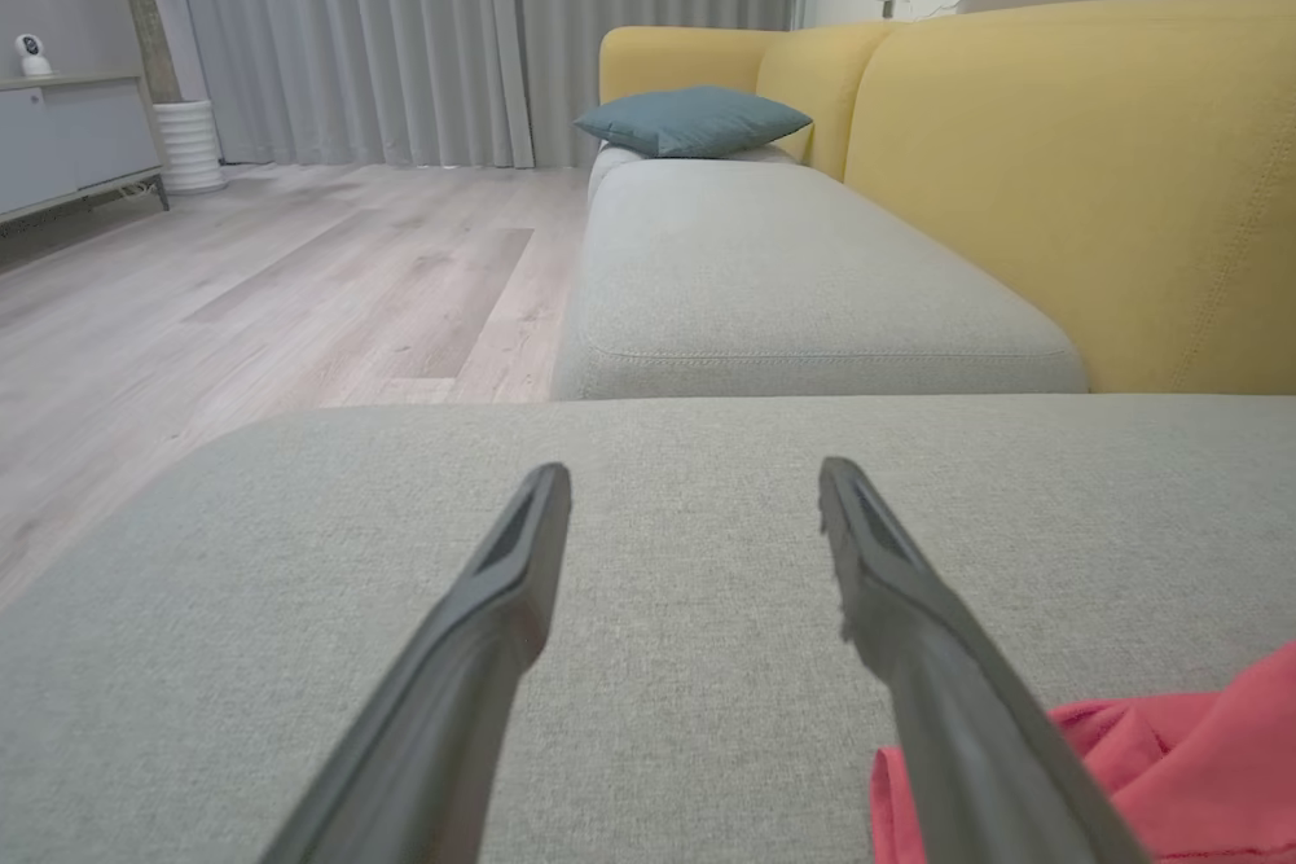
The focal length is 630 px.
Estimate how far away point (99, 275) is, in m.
1.725
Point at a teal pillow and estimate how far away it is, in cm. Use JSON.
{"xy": [699, 121], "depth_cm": 157.6}
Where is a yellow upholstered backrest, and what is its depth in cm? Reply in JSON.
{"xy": [1217, 166], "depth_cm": 55.0}
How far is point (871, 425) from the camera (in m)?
0.412
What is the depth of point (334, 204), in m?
2.576
